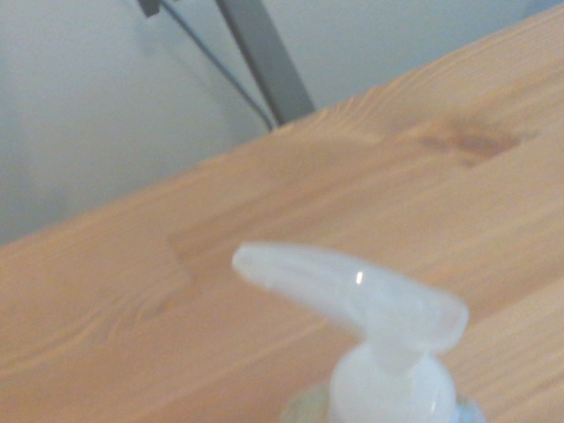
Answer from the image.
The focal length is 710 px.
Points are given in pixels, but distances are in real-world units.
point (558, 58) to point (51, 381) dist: 0.33 meters
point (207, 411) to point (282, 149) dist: 0.16 meters
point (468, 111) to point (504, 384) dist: 0.17 meters
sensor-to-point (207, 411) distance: 0.30 meters
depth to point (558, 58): 0.43 meters
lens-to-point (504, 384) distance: 0.30 meters
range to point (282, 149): 0.40 meters
